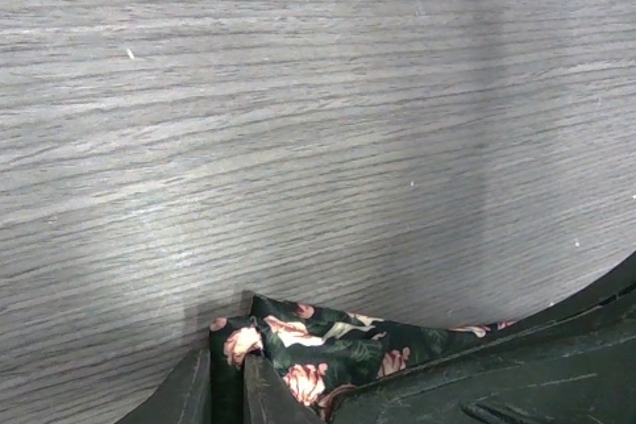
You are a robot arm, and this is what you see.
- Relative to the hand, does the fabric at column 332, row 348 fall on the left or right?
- Right
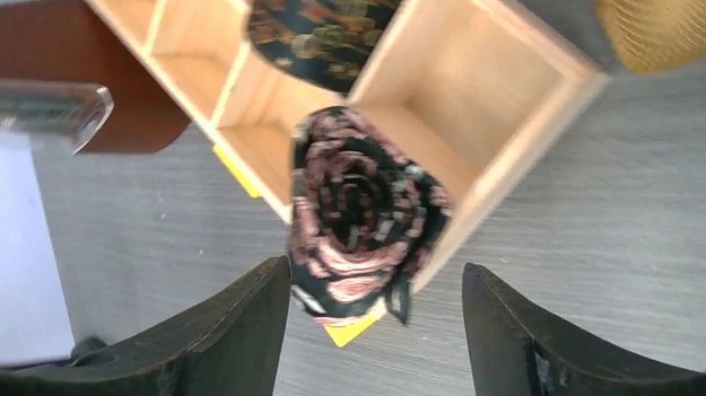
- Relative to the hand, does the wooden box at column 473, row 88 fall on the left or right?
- Right
